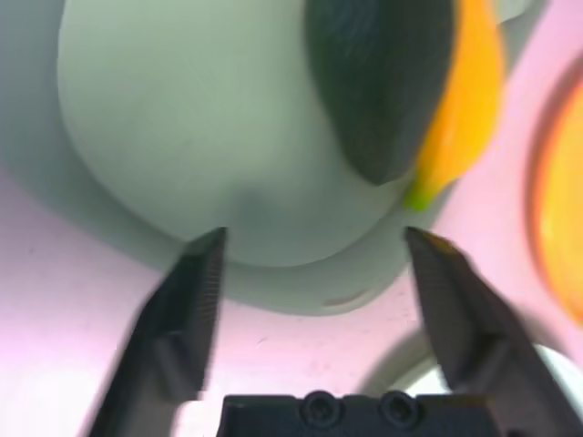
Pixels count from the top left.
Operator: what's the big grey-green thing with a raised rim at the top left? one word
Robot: plate
Operator: More than 7 cm between the camera and the banana @ x=460, y=109? (yes/no)
Robot: Yes
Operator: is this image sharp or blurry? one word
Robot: blurry
Operator: In this image, is the spot at x=129, y=346 over 5 cm away from the camera? (yes/no)
Robot: Yes
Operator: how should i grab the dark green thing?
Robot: gently, around its middle
